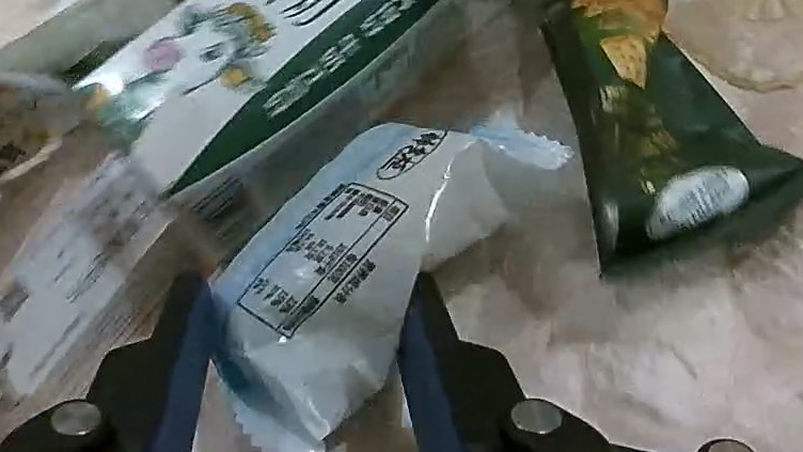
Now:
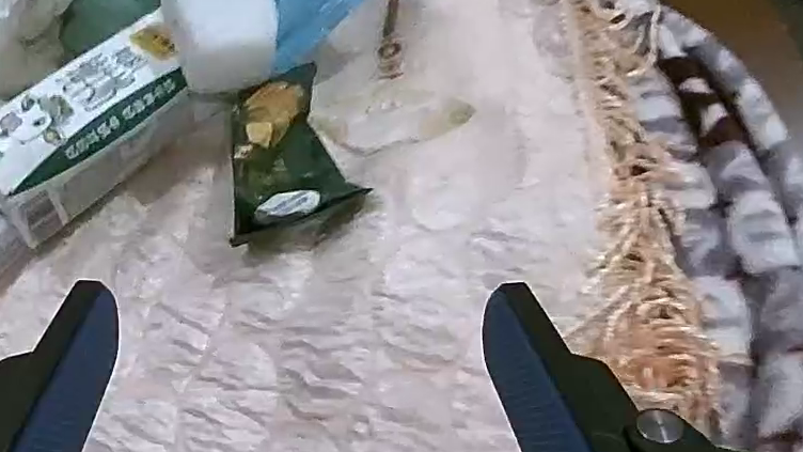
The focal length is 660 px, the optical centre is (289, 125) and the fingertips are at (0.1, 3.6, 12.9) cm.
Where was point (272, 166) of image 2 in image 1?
[644, 119]
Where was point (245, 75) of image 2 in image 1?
out of view
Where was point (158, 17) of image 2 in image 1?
out of view
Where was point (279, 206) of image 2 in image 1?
[685, 203]
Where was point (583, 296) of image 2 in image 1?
out of view
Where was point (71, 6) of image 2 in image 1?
out of view
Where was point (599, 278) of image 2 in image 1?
out of view
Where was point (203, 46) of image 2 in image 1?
out of view
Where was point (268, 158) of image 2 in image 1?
[640, 106]
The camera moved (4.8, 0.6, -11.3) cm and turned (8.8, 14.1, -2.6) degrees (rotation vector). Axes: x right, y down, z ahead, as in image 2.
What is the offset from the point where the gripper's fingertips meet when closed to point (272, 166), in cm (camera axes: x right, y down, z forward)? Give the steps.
In image 1: (644, 119)
Lens distortion: too large to triangulate
Estimated depth: about 24.3 cm
Right of the camera = (x - centre x) * depth / focal length = (272 - 289) * 24.3 / 660 = -0.6 cm
Down from the camera = (y - centre y) * depth / focal length = (166 - 125) * 24.3 / 660 = 1.5 cm
From the fingertips = (right, down, depth) - fingertips = (-0.6, 1.5, 24.3) - (0.1, 3.6, 12.9) = (-0.7, -2.1, 11.4) cm
If I closed now, would that point be between the fingertips? no
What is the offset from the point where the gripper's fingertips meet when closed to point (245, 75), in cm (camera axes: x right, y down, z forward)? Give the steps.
In image 1: out of view, so can't triangulate
Estimated depth: about 26.8 cm
Right of the camera = (x - centre x) * depth / focal length = (245 - 289) * 26.8 / 660 = -1.8 cm
Down from the camera = (y - centre y) * depth / focal length = (75 - 125) * 26.8 / 660 = -2.0 cm
From the fingertips = (right, down, depth) - fingertips = (-1.8, -2.0, 26.8) - (0.1, 3.6, 12.9) = (-1.9, -5.6, 13.9) cm
If I closed now, would that point be between the fingertips? no
